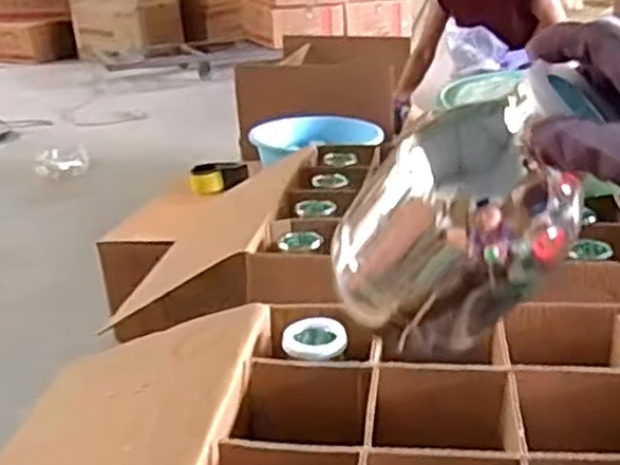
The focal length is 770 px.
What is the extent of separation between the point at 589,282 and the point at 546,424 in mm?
263

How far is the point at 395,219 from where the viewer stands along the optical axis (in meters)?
0.422

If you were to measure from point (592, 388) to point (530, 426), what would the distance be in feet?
0.203

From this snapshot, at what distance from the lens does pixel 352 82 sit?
8.133ft

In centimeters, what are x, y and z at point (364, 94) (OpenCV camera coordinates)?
(18.5, -43.3, 248.9)

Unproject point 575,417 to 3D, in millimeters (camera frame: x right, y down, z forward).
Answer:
(214, 148, 592)

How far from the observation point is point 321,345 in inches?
27.00

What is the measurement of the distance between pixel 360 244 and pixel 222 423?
0.742 ft

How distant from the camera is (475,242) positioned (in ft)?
1.307

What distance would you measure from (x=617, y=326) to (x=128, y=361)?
455 millimetres

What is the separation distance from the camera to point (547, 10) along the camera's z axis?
7.992ft

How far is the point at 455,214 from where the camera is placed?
39.2 cm

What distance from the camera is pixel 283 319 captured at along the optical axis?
743 mm

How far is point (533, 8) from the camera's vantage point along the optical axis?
8.194ft

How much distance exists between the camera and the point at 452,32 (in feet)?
7.963

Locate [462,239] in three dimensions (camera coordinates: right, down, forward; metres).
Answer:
(0.079, 0.004, 0.392)
